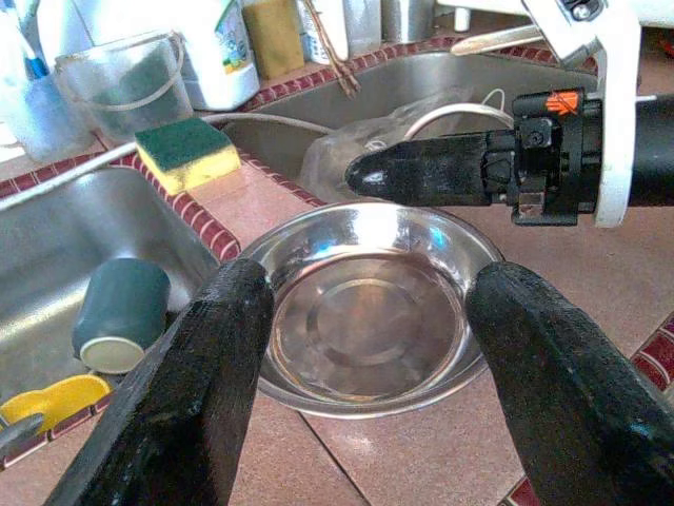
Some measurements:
Question: Who's farther from the camera here, the spot at pixel 596,187 or the spot at pixel 482,249? Tell me briefly.
Answer: That's the spot at pixel 482,249.

Question: Give the 3D distance separating the spot at pixel 28,387 and the spot at pixel 359,232. Report lengths in inches. Tell me briefly.
Answer: ~14.7 inches

Question: Distance of the spot at pixel 596,187 relative to the spot at pixel 369,83? Report lengths in inches. Tell me briefly.
Answer: Straight line: 19.8 inches.

